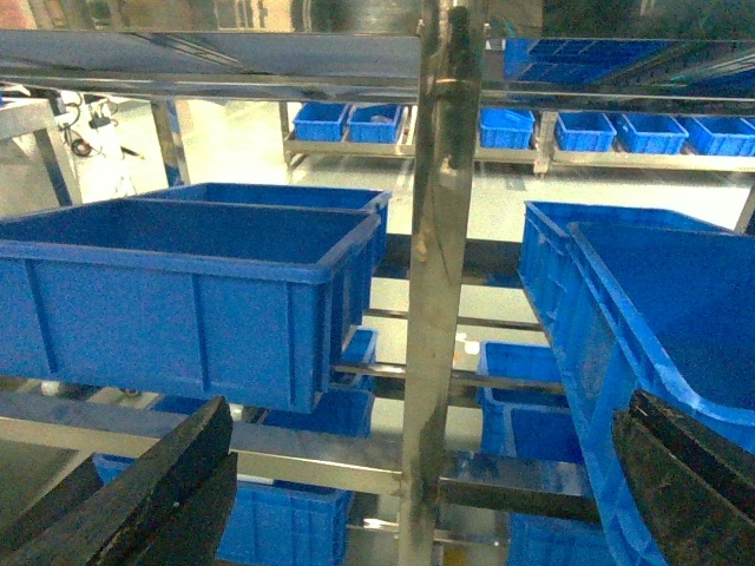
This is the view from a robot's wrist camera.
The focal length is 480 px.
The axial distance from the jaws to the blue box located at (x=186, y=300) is 35 cm.
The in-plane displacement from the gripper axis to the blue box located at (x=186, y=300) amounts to 21 cm to the left and 18 cm down.
